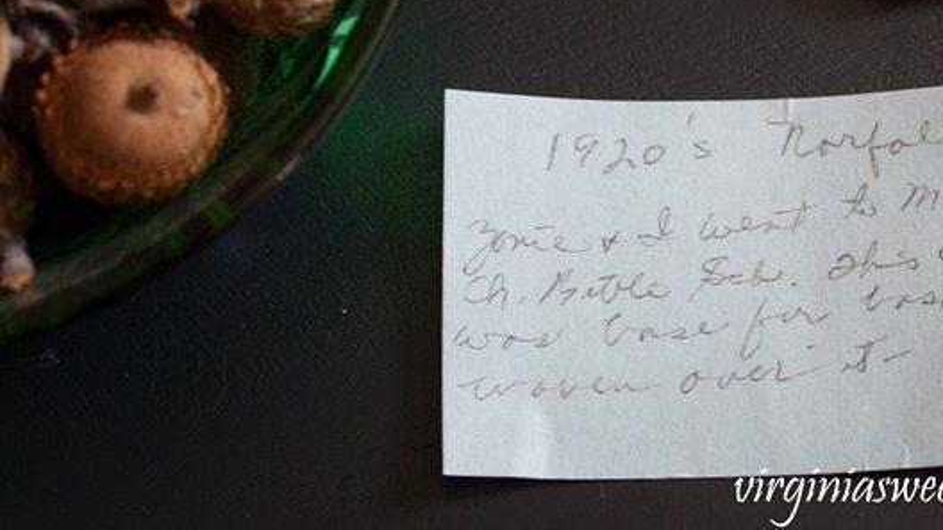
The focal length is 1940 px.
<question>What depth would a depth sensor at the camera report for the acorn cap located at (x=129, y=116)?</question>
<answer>Close to 9.4 inches.</answer>
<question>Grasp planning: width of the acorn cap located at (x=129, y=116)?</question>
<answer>Best guess: 0.9 inches.</answer>
